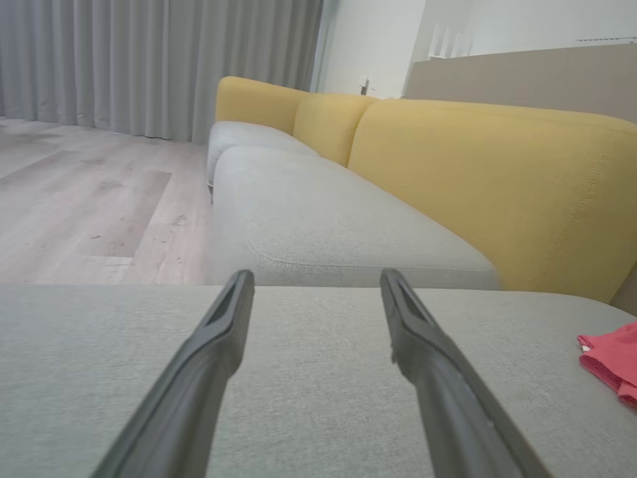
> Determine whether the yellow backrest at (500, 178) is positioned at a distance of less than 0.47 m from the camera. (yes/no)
No.
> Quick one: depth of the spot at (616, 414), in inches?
10.0 in.
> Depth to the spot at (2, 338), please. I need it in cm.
21.9 cm.
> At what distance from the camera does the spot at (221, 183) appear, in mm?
1045 mm.
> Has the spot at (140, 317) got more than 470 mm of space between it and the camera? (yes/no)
No.
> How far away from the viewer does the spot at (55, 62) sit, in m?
2.735 m.
